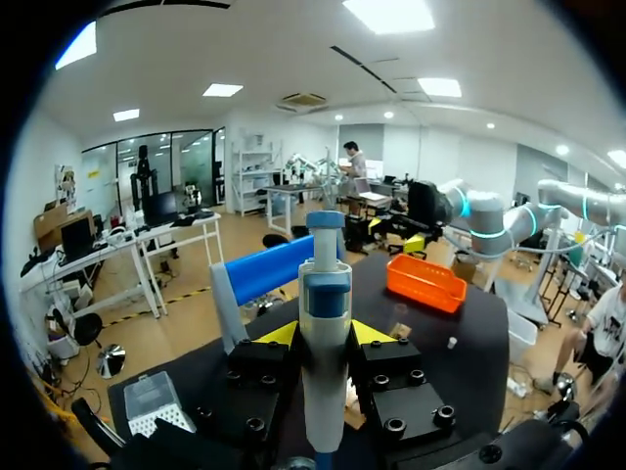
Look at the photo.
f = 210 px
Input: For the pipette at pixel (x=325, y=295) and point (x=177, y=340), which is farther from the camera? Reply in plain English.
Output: Point (x=177, y=340) sits farther back.
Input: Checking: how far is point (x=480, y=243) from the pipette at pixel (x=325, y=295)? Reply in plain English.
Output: 51 cm
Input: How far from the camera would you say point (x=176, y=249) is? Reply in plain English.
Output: Depth: 246 cm.
